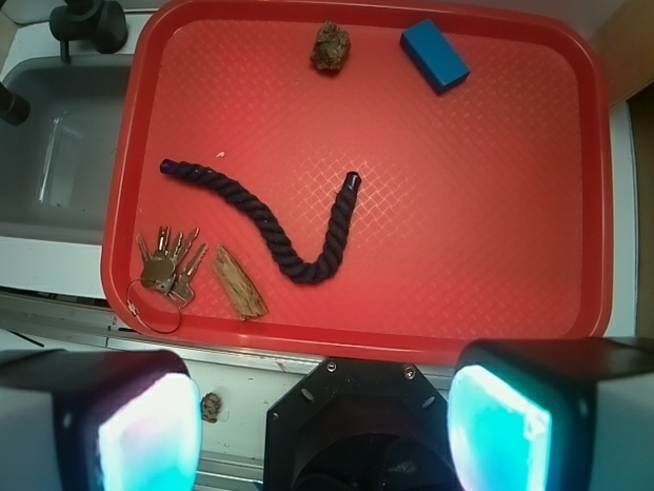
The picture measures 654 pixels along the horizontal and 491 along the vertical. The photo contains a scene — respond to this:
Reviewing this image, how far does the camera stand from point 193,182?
296 mm

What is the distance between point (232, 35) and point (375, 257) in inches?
9.43

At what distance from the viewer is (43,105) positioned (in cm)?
31.5

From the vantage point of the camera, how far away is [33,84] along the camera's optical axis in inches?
12.46

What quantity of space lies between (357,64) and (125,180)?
0.738 feet

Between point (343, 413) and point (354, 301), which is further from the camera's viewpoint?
point (354, 301)

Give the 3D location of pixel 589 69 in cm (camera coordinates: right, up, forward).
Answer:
(23.3, 15.6, 29.1)

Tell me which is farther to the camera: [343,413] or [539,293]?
[539,293]

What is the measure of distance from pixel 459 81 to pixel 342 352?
248 millimetres

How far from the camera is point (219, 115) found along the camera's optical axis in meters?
0.301

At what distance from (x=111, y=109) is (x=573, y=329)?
17.93 inches

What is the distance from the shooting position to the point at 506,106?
0.297 meters

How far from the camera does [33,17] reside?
321mm

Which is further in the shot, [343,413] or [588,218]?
[588,218]

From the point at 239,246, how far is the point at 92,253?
0.456 ft

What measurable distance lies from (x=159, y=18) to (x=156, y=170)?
141 mm

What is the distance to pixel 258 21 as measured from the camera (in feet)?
1.010

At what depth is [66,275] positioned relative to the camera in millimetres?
295

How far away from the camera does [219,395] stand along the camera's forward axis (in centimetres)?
30.1

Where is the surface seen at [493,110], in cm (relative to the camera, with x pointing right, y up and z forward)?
(14.3, 11.6, 29.7)

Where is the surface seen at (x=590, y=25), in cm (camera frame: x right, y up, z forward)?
(24.4, 20.2, 29.5)
